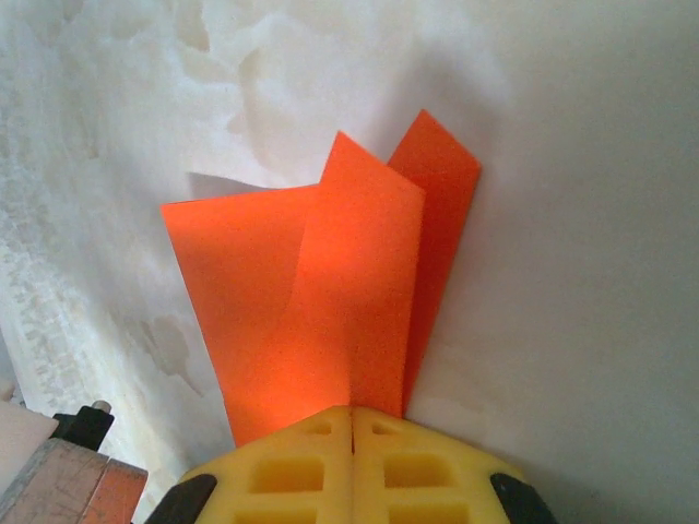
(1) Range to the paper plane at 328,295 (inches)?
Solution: 3.2
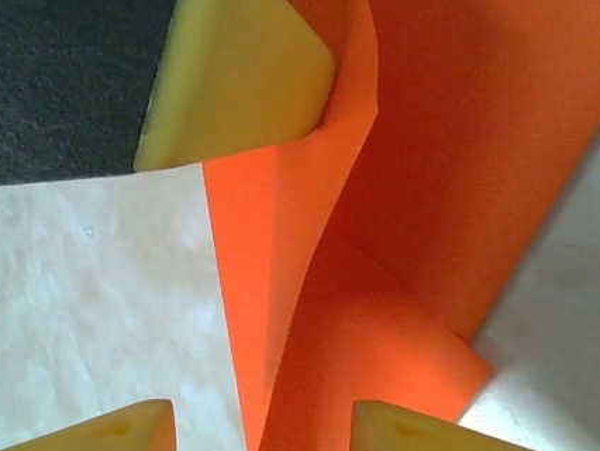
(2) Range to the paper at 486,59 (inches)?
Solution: 4.3
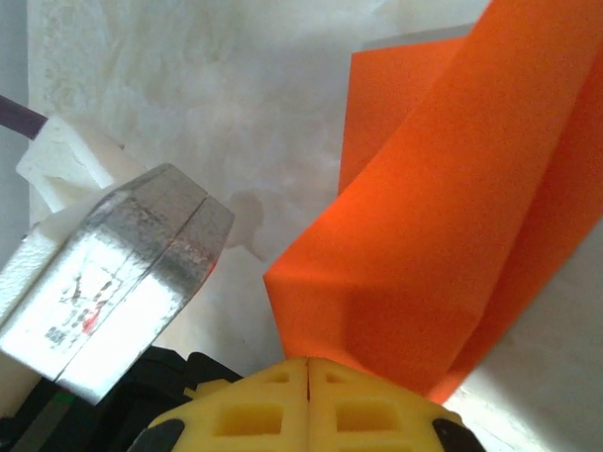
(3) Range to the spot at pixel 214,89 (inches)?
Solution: 7.1
